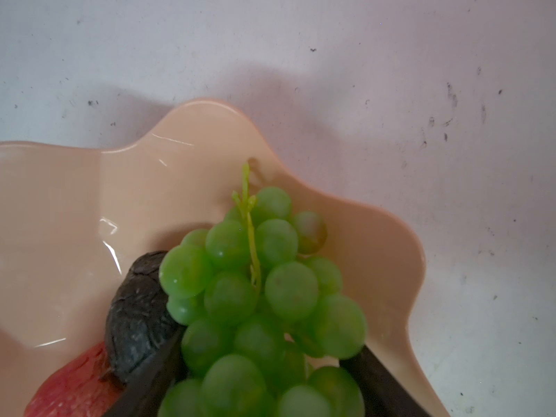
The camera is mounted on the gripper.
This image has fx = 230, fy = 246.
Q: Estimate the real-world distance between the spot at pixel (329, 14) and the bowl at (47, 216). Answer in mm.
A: around 223 millimetres
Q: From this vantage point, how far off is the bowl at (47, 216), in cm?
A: around 11.2 centimetres
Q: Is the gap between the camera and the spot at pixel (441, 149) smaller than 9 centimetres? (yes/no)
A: no
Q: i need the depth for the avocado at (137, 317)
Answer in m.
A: around 0.106 metres
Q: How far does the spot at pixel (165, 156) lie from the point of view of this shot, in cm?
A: around 11.6 centimetres
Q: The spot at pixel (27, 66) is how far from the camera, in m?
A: around 0.155 metres
